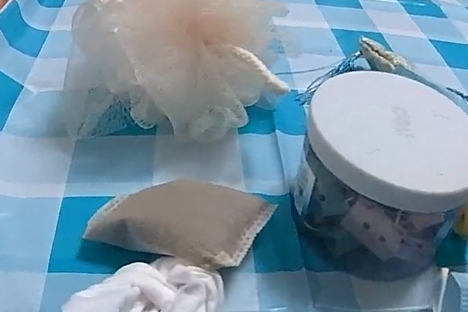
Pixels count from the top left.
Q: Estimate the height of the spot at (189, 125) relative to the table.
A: Its height is 23 mm.
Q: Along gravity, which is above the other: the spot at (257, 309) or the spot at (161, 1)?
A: The spot at (161, 1) is higher.
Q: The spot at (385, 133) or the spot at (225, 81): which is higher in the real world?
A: The spot at (385, 133) is higher.
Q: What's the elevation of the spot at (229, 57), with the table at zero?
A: Its height is 60 mm.
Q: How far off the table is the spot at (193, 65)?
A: It's 59 mm up.
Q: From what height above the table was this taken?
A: The camera is at 211 mm.
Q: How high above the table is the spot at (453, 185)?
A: Its height is 71 mm.
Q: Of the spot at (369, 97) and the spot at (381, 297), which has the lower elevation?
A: The spot at (381, 297) is lower.
